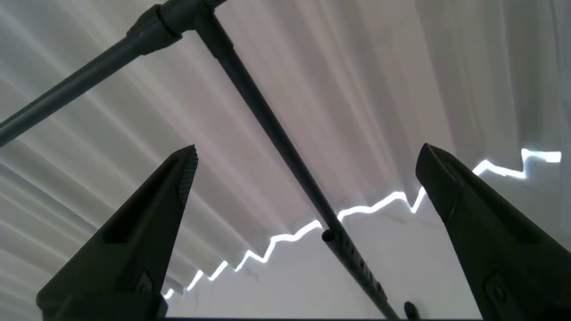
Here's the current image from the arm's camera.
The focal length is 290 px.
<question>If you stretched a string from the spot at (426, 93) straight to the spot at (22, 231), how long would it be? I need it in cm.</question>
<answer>That's roughly 179.9 cm.</answer>
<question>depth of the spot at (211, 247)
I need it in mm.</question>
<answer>About 1483 mm.</answer>
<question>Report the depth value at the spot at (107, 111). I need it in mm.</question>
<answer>Looks like 1027 mm.</answer>
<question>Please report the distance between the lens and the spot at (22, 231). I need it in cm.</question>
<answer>129.1 cm.</answer>
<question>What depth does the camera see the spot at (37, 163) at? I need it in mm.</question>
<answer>1110 mm from the camera.</answer>
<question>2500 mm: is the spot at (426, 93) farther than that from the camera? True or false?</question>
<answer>false</answer>
